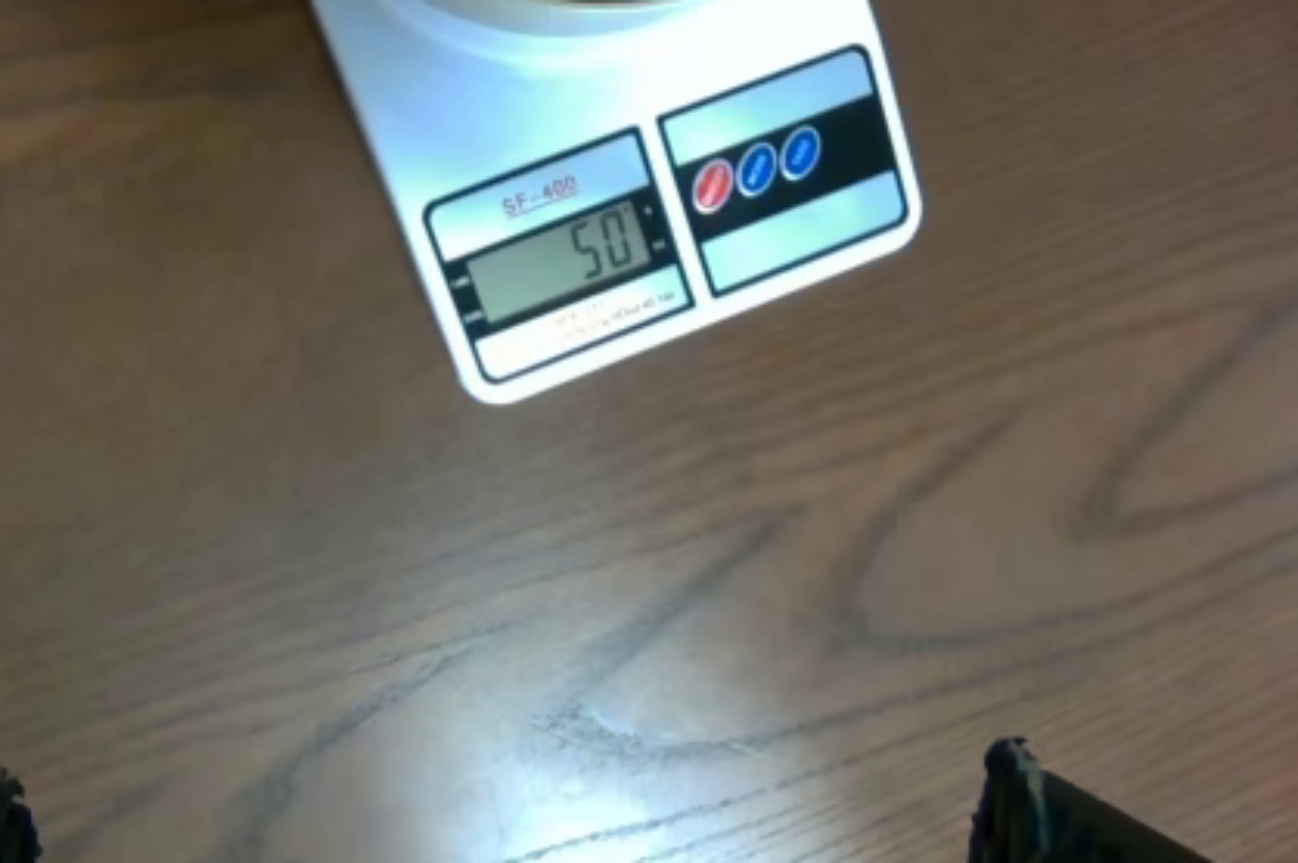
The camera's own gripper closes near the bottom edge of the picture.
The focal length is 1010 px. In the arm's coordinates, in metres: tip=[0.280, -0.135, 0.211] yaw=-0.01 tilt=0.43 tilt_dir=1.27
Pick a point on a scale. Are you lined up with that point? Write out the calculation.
Scale: at (647, 169)
Spot straight below the gripper: (414, 544)
Gap right in the image ≈ 0.066 m
Gap up in the image ≈ 0.112 m
Image right, in the arm's axes = (cos(yaw), sin(yaw)) = (cos(-0.01), sin(-0.01)) = (1.000, -0.010)
Image up, in the arm's axes = (-sin(yaw), cos(yaw)) = (0.010, 1.000)
Move = gap right * image right + gap up * image up = 0.066 * (1.000, -0.010) + 0.112 * (0.010, 1.000) = (0.067, 0.111) m
Target = tip + move = (0.280, -0.135) + (0.067, 0.111) = (0.347, -0.024) m
Length of the move = sqrt(0.067^2 + 0.111^2) = 0.130 m
Lined up (within 0.02 m)? 0.130 >= 0.02, so no
